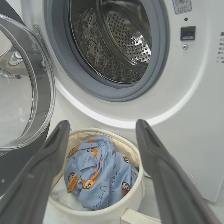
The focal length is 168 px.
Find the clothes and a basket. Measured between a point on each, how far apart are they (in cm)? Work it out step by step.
Clothes: pixel (100, 172), depth ≈ 38.7 cm
Basket: pixel (96, 213), depth ≈ 30.4 cm
Gap across the image ≈ 4.1 cm
Depth gap = 38.7 − 30.4 = 8.3 cm
Total distance = √(gap across the image² + depth gap²) = √(4.1² + 8.3²) = 9.3 cm
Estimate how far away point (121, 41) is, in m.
0.638
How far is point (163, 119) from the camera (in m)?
0.352
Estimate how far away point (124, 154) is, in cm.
43.2
